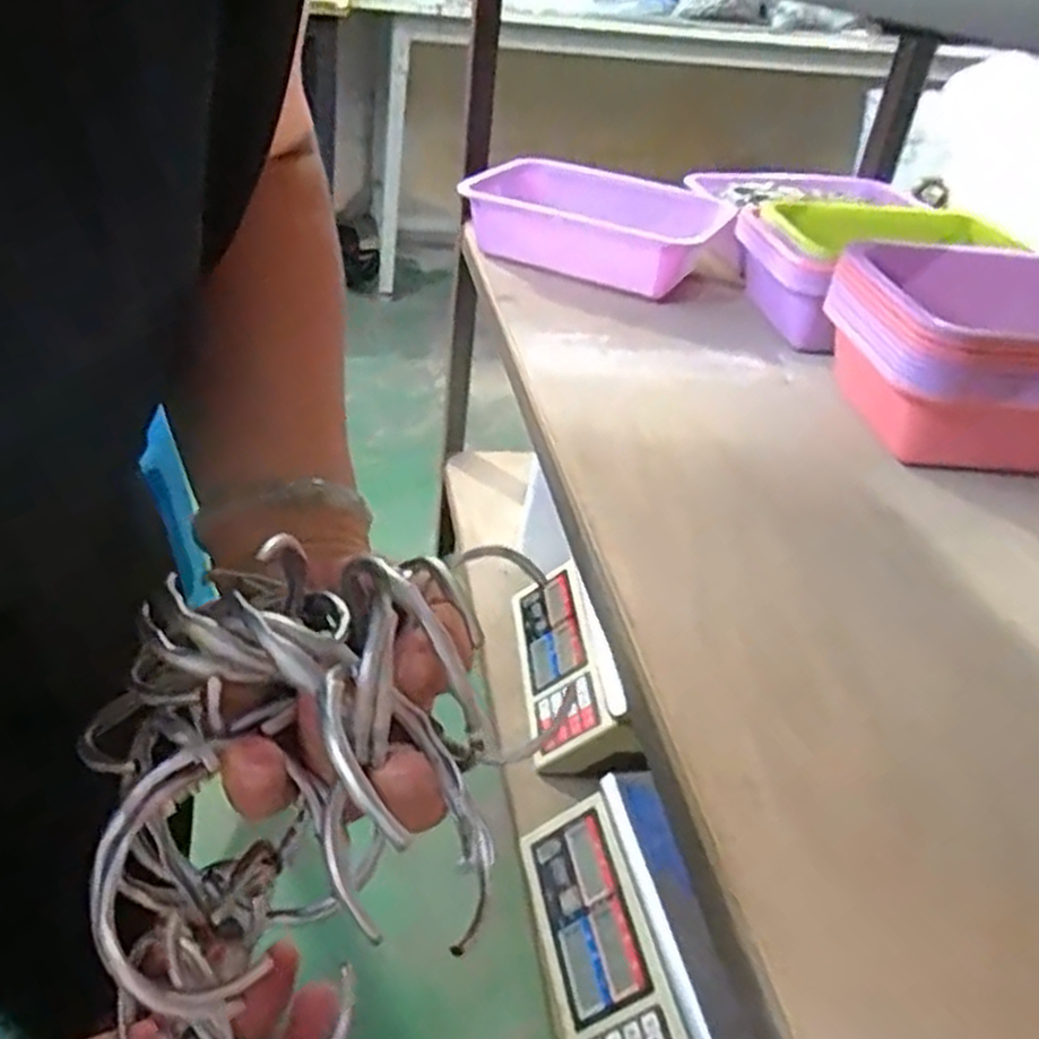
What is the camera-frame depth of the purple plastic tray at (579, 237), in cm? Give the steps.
Edges: (457, 185), (702, 252)
Actual size across the line of sight ≈ 31.4 cm
Size in pixels = √((702 − 457)² + (252 − 185)²) = 254 px
Focal length ≈ 890 px
Distance from the camera = focal length × actual size ÷ size in pixels = 890 × 31.4 ÷ 254 = 110.0 cm
